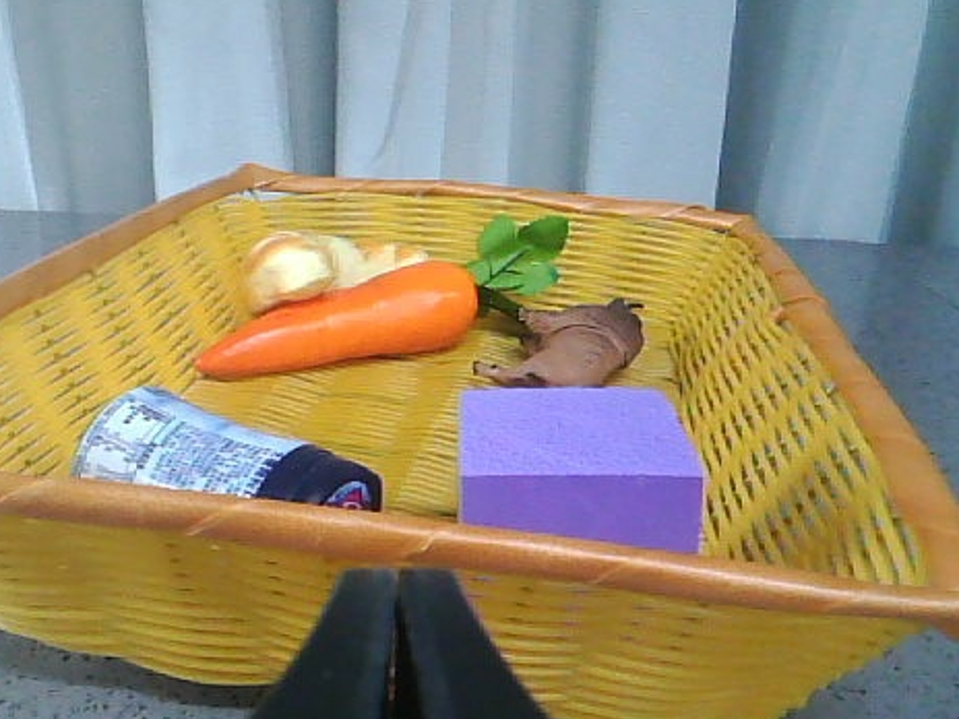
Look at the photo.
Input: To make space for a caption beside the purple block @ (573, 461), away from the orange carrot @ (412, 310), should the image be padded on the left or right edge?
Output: Right.
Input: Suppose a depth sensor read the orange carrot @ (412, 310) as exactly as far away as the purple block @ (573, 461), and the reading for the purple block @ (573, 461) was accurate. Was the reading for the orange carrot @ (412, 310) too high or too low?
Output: Too low.
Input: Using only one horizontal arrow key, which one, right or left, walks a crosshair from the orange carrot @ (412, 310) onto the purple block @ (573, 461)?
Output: Right.
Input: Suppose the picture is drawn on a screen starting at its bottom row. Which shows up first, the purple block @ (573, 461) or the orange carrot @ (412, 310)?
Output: The purple block.
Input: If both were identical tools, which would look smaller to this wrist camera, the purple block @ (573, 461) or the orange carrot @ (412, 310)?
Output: The orange carrot.
